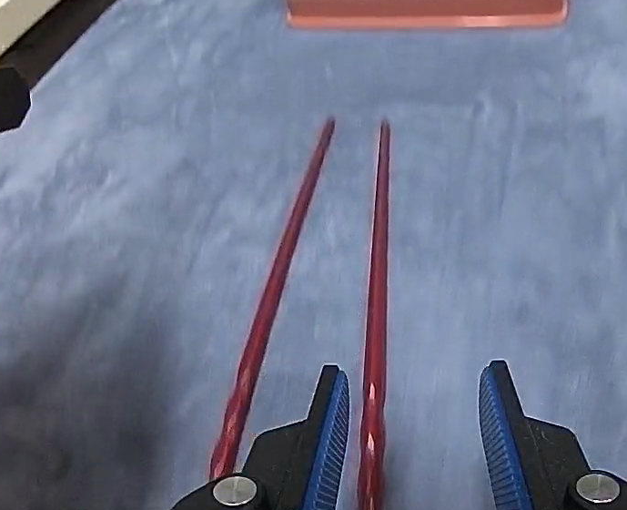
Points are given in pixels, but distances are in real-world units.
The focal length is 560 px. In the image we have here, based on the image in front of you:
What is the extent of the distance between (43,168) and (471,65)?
277 mm

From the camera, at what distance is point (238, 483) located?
8.3 cm

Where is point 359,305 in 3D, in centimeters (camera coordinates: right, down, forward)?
(1.8, 1.9, 21.6)

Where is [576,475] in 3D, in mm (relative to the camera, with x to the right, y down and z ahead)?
(41, 36, 79)

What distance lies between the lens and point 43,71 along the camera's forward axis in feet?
1.70

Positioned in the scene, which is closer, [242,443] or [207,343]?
[242,443]

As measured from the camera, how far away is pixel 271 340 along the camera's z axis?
0.712 ft

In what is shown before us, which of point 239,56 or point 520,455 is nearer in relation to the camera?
point 520,455

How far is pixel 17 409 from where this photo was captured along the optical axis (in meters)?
0.23

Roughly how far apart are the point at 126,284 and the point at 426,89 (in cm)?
18.1

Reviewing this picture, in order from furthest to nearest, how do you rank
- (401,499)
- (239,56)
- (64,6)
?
(64,6)
(239,56)
(401,499)

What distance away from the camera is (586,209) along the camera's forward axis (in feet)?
0.70

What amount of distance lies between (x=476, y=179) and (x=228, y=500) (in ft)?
0.64

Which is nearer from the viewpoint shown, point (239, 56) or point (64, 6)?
point (239, 56)

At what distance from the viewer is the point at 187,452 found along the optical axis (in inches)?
7.77

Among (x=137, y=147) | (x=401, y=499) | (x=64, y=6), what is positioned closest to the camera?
(x=401, y=499)

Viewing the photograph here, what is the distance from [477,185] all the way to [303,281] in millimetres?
86

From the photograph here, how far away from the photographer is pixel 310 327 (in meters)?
0.21

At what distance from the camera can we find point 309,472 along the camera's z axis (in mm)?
89

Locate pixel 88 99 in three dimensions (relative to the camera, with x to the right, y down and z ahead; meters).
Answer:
(-0.168, -0.111, 0.381)

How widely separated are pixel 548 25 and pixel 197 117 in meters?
0.22

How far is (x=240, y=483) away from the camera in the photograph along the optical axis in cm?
8.3

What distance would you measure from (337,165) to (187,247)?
0.08 metres
